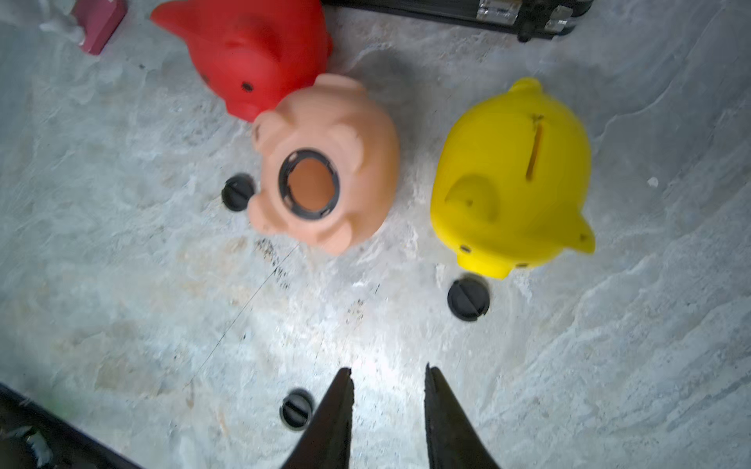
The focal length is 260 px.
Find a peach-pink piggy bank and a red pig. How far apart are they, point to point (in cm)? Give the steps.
Peach-pink piggy bank: pixel (324, 140), depth: about 16.4 cm
Red pig: pixel (259, 44), depth: about 17.5 cm
Difference across the image: about 7.8 cm
Depth difference = 17.5 - 16.4 = 1.1 cm
Distance = sqrt(difference across the image^2 + depth difference^2) = sqrt(7.8^2 + 1.1^2) = 7.9 cm
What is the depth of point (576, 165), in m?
0.148
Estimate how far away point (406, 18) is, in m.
0.254
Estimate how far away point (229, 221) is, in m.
0.285
